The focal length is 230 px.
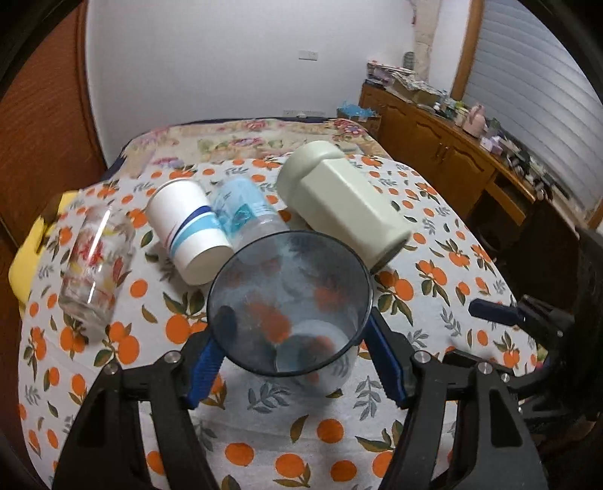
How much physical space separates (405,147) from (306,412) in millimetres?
1857

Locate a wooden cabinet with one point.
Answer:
(452, 158)

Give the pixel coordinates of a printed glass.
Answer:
[94, 264]

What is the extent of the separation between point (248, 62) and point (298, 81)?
0.495m

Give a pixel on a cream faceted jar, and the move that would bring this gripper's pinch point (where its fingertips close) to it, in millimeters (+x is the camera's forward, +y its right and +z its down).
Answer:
[343, 203], offset (71, 39, -77)

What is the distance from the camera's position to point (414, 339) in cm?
19.4

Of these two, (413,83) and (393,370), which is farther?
(413,83)

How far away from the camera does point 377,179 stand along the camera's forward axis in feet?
1.233

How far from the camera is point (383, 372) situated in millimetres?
81

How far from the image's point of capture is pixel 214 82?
4.866 ft

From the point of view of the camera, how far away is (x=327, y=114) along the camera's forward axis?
2.030 m

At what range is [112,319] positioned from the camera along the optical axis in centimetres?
15.9

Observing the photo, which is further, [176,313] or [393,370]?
[176,313]

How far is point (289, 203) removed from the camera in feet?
0.811

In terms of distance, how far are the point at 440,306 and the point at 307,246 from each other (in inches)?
7.99

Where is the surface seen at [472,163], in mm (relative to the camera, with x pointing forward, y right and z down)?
(1019, 1020, -517)

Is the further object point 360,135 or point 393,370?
point 360,135

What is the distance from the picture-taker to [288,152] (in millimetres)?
968

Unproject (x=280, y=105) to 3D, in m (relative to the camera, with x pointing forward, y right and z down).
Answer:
(1.839, -0.185, -1.346)

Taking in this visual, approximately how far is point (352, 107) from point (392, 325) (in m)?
2.086

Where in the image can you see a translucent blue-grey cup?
(290, 301)
